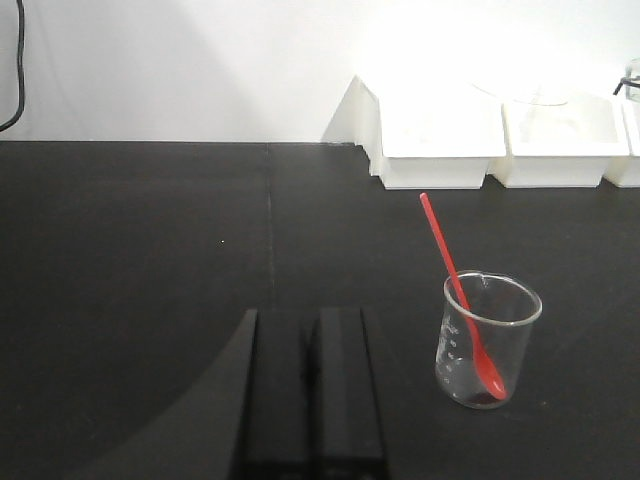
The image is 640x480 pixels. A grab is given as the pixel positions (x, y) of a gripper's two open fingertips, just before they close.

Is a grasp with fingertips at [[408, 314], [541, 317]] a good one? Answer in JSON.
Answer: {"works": true}

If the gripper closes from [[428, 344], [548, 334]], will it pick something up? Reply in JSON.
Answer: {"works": true}

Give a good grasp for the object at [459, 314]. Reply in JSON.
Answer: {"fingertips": [[411, 328], [551, 326]]}

